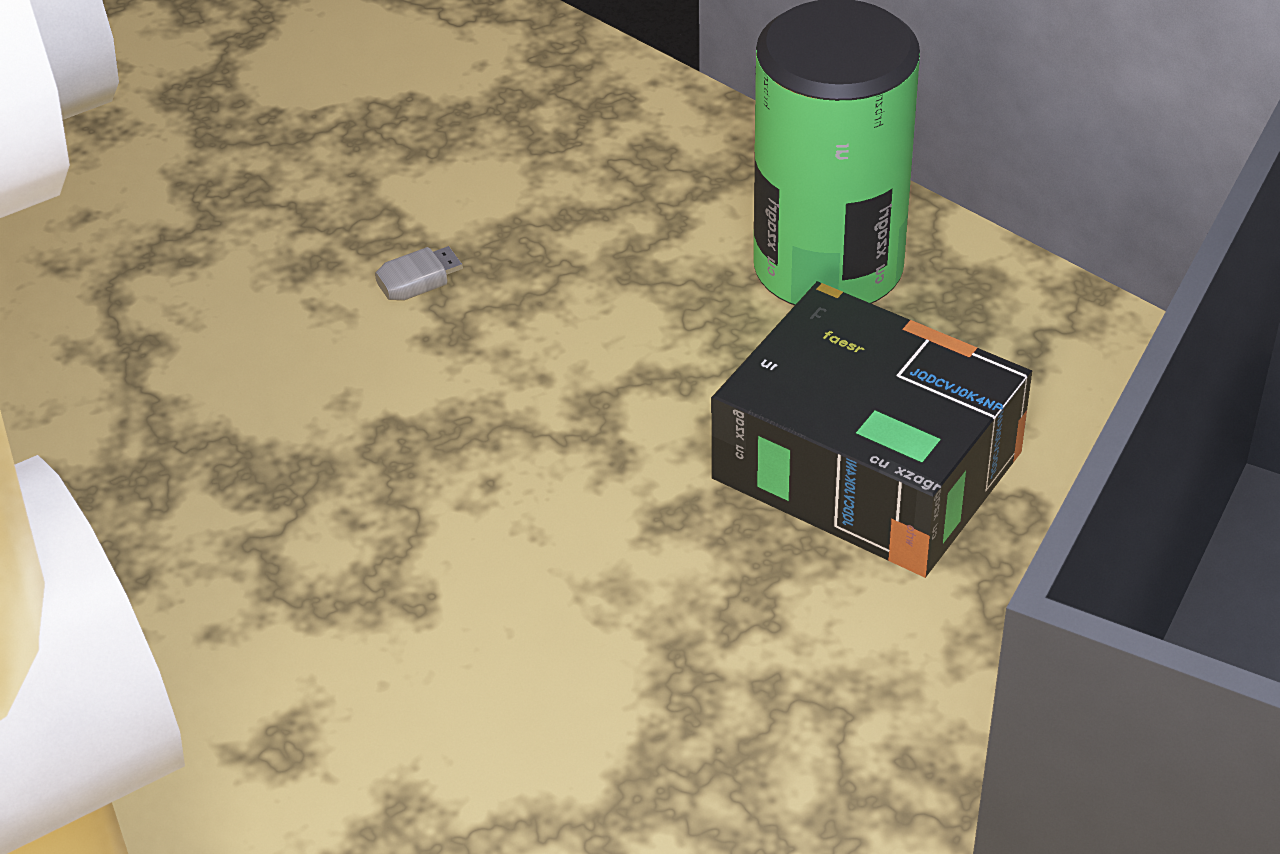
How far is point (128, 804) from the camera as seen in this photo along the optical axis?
829 mm

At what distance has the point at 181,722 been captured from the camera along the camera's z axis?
85.4 centimetres

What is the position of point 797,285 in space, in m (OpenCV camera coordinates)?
(0.067, -0.060, 0.990)

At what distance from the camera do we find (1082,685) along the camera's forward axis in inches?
23.75

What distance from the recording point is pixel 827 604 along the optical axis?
886 millimetres

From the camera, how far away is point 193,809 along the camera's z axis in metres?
0.83

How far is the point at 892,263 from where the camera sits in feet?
3.25

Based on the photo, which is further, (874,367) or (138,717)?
(874,367)

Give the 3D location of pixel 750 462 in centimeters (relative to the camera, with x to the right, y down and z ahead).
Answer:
(4.3, 1.4, 91.2)

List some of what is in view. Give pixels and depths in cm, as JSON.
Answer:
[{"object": "can", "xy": [833, 149], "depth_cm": 93.3}]

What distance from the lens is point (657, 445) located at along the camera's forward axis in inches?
37.32

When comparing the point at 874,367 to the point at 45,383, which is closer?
the point at 874,367

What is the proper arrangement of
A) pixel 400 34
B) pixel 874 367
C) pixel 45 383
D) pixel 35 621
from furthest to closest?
pixel 400 34 > pixel 45 383 > pixel 874 367 > pixel 35 621

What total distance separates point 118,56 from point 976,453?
50.3 cm

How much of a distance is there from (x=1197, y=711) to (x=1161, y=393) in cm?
11.3

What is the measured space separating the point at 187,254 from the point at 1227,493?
1.522 ft

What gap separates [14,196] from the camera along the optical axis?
43.7 cm

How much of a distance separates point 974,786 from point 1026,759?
19.4 cm
